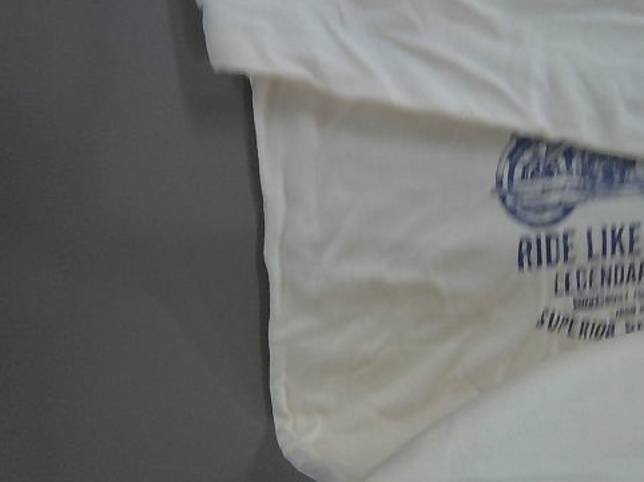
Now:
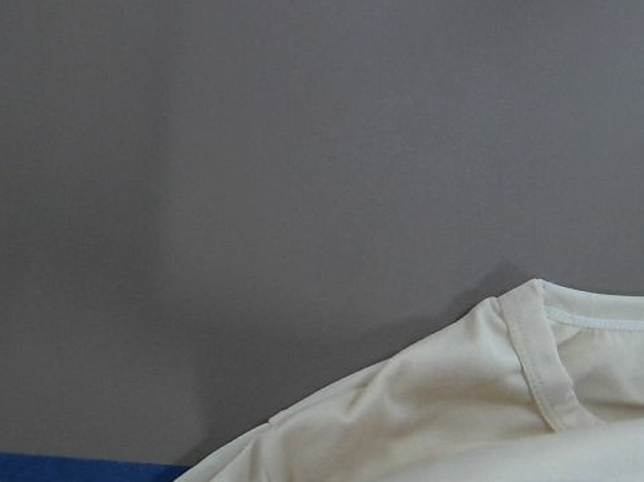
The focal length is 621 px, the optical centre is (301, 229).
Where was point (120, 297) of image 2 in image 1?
out of view
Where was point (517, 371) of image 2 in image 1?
out of view
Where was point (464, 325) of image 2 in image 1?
out of view
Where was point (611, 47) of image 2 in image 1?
out of view
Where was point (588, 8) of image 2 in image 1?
out of view
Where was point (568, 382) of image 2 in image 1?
out of view
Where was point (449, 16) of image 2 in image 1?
out of view
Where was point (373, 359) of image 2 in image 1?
out of view
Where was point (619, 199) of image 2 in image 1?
out of view
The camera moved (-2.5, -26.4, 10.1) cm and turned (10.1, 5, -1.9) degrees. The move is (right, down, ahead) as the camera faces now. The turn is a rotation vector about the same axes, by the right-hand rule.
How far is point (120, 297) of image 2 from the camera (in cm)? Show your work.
Same point in image 1: out of view, so can't triangulate
Depth ≈ 22.5 cm
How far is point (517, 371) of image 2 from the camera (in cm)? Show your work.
Same point in image 1: out of view, so can't triangulate
Depth ≈ 25.6 cm
